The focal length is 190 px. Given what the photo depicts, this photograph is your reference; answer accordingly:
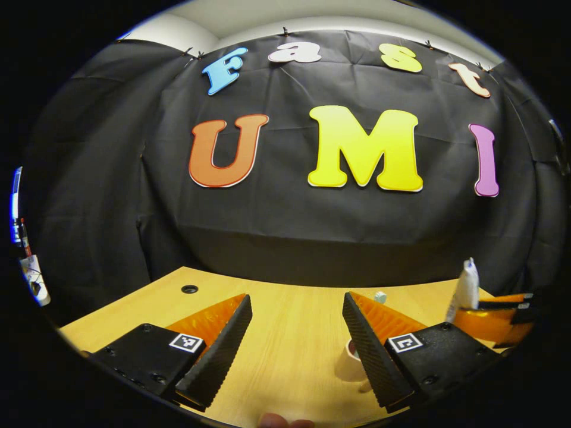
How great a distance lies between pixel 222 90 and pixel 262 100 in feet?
0.668

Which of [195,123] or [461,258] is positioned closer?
[461,258]

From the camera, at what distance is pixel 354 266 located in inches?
18.49

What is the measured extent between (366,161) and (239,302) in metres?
0.476

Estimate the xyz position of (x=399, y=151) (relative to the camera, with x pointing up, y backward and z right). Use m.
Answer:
(0.203, -0.435, 0.312)

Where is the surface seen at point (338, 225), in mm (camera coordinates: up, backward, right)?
(-33, -470, 135)

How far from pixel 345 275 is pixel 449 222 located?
365 millimetres

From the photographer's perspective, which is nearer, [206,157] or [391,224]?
[391,224]

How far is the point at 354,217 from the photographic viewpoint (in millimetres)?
463

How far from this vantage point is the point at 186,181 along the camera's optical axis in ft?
1.848

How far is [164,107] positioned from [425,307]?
1.162 meters

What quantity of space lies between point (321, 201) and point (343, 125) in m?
0.262

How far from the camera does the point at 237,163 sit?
537 mm

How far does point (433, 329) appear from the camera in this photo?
0.060 metres

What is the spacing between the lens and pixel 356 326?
10.0 cm

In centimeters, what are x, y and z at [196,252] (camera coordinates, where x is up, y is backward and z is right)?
(-14.0, -56.8, -29.5)

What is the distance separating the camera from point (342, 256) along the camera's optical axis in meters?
0.472

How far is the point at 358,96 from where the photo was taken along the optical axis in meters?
0.455

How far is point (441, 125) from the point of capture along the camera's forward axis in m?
0.397

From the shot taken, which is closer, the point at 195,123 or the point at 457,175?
the point at 457,175

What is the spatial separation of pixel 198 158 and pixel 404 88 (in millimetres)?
754
